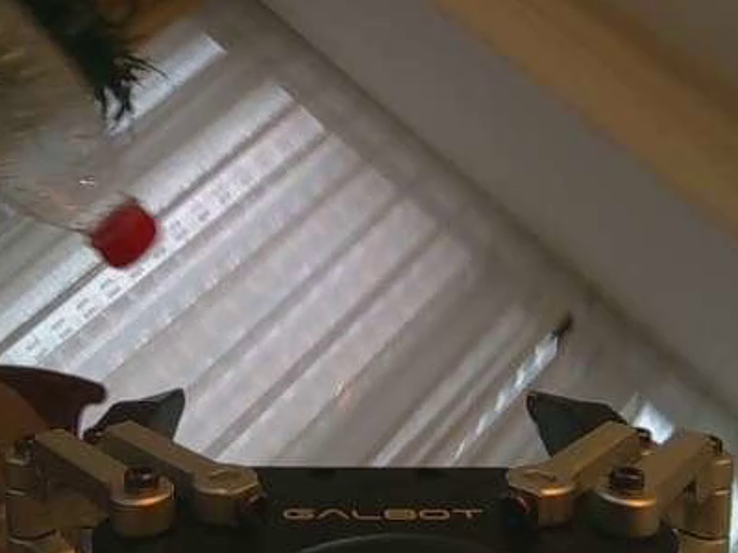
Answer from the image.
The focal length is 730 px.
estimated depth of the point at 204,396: 6.5 feet
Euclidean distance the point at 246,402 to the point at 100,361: 1.4 feet
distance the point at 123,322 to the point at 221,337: 0.9 feet
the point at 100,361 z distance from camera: 6.6 feet
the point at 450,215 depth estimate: 7.3 feet
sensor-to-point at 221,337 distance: 6.7 feet
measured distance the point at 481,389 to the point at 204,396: 2.5 feet
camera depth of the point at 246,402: 6.5 feet
